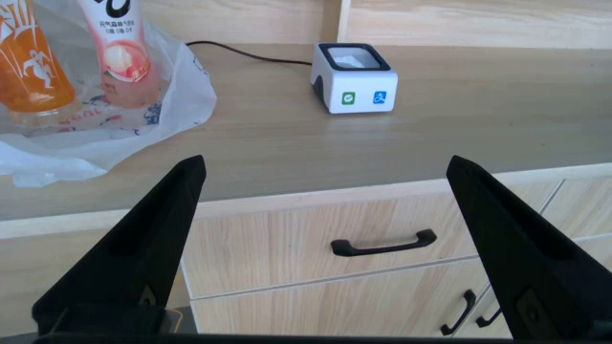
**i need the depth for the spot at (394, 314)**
approximately 0.494 meters

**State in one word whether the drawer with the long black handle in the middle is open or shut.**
Shut

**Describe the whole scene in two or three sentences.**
A wooden counter holds a small white box-shaped device with a dark-rimmed top, green and blue icons on its front and a black cable behind it. To the left, two drink bottles, one orange and one pink, sit in a translucent white plastic bag. Below the counter are light wood-grain fronts with black handles, and two black gripper fingers reach in from the bottom corners.

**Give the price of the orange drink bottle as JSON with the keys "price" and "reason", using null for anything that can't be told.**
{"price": null, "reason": "The photo doesn't show what the bottle costs."}

